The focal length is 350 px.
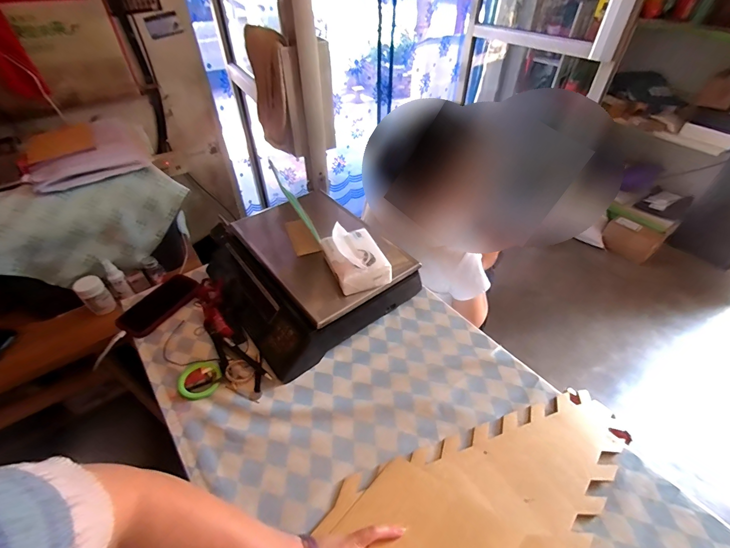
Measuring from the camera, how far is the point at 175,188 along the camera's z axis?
865 mm

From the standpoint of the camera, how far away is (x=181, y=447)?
0.523 meters

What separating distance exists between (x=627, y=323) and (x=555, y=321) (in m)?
0.403

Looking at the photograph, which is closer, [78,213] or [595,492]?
[595,492]

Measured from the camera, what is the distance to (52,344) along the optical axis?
0.838 m

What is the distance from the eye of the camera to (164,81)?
3.784ft

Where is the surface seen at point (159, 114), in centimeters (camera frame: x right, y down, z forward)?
(-69.6, -54.1, 119.1)

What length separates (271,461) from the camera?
0.510 metres

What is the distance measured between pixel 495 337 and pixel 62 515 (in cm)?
159.5

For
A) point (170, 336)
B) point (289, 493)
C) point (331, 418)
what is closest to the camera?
point (289, 493)

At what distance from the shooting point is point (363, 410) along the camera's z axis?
22.07 inches

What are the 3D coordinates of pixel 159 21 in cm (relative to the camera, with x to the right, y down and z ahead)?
(-62.4, -76.5, 106.6)

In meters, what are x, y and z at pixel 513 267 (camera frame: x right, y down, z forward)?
(0.884, -0.037, 2.096)

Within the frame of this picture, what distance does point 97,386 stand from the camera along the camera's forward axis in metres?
1.198

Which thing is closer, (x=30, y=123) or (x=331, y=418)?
(x=331, y=418)

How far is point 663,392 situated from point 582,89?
1744 mm

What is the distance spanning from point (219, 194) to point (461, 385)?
130.3 centimetres

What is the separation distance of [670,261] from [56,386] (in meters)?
2.982

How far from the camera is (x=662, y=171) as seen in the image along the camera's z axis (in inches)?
83.75

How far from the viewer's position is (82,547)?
0.799ft

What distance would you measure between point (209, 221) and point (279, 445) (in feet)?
4.046

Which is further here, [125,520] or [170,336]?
[170,336]

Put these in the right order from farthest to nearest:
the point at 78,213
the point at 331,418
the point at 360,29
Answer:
1. the point at 360,29
2. the point at 78,213
3. the point at 331,418
